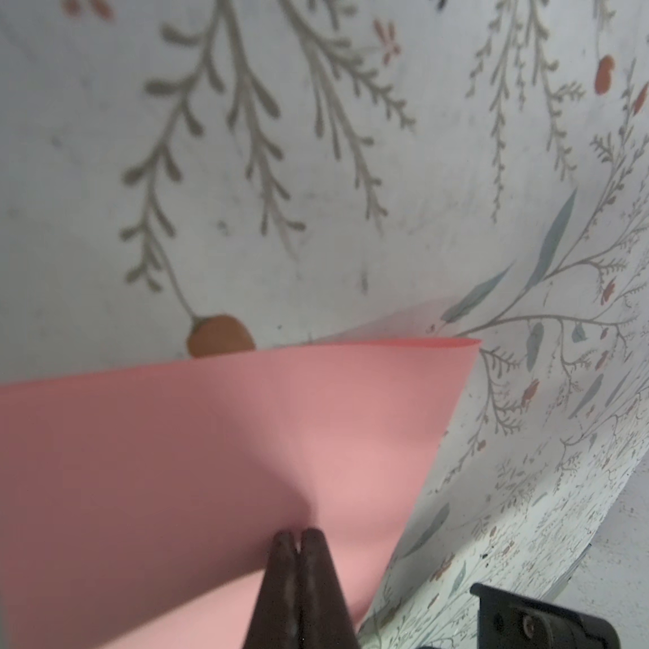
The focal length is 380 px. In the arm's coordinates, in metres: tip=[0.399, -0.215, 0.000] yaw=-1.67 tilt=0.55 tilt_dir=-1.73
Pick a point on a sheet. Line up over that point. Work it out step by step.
Sheet: at (203, 447)
Spot straight below the gripper: (290, 540)
Error right in the picture ≈ -0.018 m
Error up in the picture ≈ 0.041 m
Picture right, in the arm's axes = (cos(yaw), sin(yaw)) = (cos(-1.67), sin(-1.67)) = (-0.099, -0.995)
Picture up, in the arm's axes = (-sin(yaw), cos(yaw)) = (0.995, -0.099)
Move = error right · picture right + error up · picture up = -0.018 · (-0.099, -0.995) + 0.041 · (0.995, -0.099) = (0.043, 0.014) m
Goal = tip + move = (0.399, -0.215) + (0.043, 0.014) = (0.442, -0.201) m
Length of the move = √(0.043² + 0.014²) = 0.045 m
Lined up already (within 0.02 m)? 0.045 ≥ 0.02, so no
